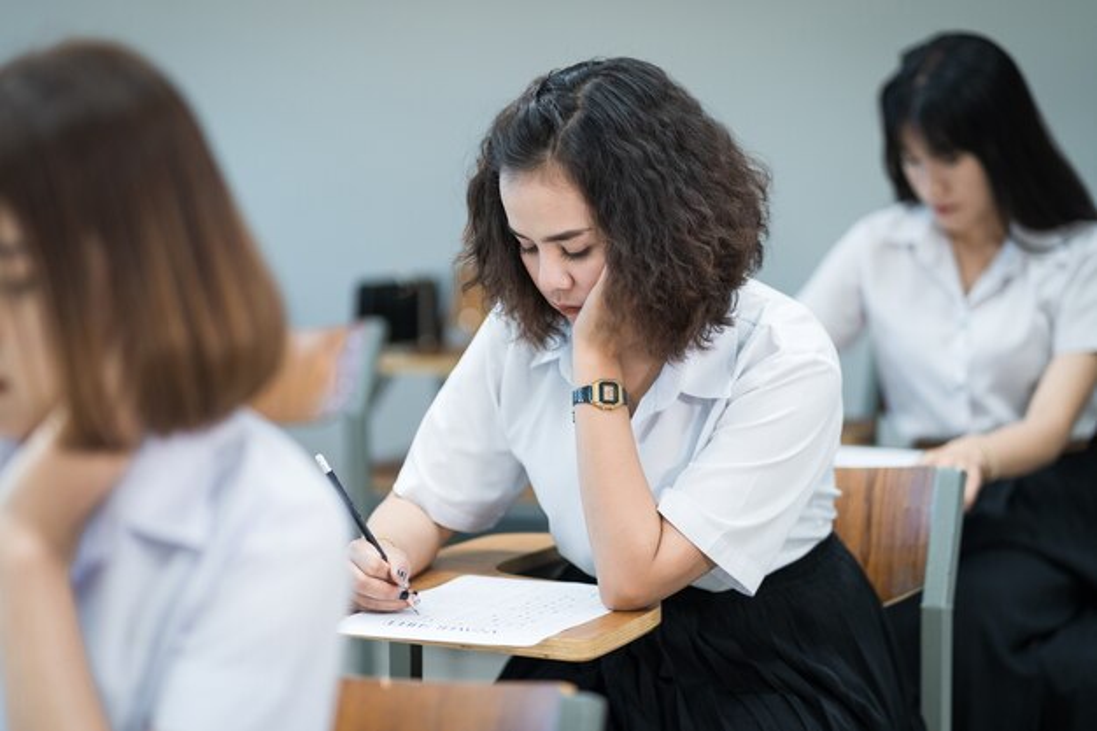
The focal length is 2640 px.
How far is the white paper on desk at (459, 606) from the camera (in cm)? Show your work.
Opposite edges: (342, 633), (608, 611)
Real size ≈ 25.9 cm
Size in the image = √((608 - 342)² + (633 - 611)²) = 267 px
Distance = focal length · real size / size in the image = 2640 · 25.9 / 267 = 256.1 cm
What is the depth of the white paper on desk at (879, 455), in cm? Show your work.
Opposite edges: (835, 456), (923, 456)
Real size ≈ 10.2 cm
Size in the image = 923 - 835 = 88 px
Distance = focal length · real size / size in the image = 2640 · 10.2 / 88 = 306.0 cm
